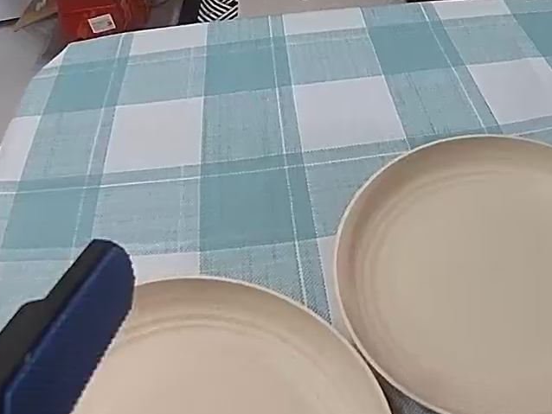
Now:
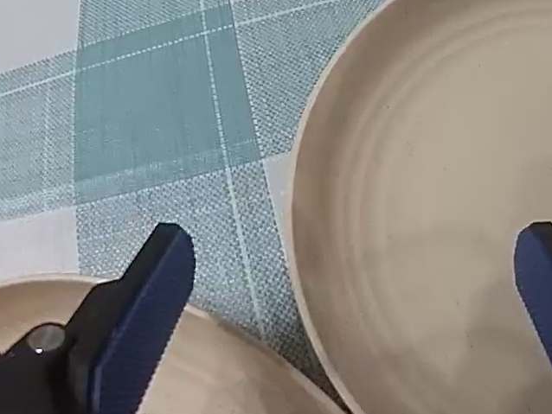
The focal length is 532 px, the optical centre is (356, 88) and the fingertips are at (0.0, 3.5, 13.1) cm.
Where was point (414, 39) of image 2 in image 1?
[407, 182]
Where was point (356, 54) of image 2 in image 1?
[374, 188]
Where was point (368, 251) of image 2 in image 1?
[372, 293]
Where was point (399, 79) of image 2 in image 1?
[397, 204]
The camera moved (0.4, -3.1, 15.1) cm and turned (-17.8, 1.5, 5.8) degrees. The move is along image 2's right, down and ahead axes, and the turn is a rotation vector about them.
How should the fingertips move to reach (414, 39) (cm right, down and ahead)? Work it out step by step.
In image 1: (407, 182)
Lens distortion: too large to triangulate
Depth ≈ 18.9 cm
Right of the camera = (x - centre x) × depth / focal length = (414 - 356) × 18.9 / 532 = 2.1 cm
Down from the camera = (y - centre y) × depth / focal length = (39 - 88) × 18.9 / 532 = -1.7 cm
From the fingertips = (right, down, depth) - fingertips = (2.1, -1.7, 18.9) - (0.0, 3.5, 13.1) = (2.1, -5.2, 5.8) cm
Is that point where the fingertips would close? no
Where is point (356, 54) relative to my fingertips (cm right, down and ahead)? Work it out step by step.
In image 1: (374, 188)
Lens distortion: too large to triangulate
Depth ≈ 17.5 cm
Right of the camera = (x - centre x) × depth / focal length = (356 - 356) × 17.5 / 532 = 0.0 cm
Down from the camera = (y - centre y) × depth / focal length = (54 - 88) × 17.5 / 532 = -1.1 cm
From the fingertips = (right, down, depth) - fingertips = (0.0, -1.1, 17.5) - (0.0, 3.5, 13.1) = (0.0, -4.6, 4.4) cm
Is that point where the fingertips would close? no
